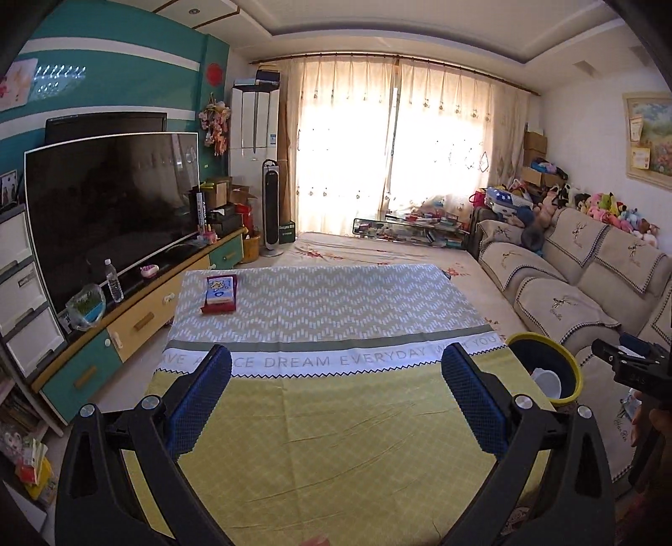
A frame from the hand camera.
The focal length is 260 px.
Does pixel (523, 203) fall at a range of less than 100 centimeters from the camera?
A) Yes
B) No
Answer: B
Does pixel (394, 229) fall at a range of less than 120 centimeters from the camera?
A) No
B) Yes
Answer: A
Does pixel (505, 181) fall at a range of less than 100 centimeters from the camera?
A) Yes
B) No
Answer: B
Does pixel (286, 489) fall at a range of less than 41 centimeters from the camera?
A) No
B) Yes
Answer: B
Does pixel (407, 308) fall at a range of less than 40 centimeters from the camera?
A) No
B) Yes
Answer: A
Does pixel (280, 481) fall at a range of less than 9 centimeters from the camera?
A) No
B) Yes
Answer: A
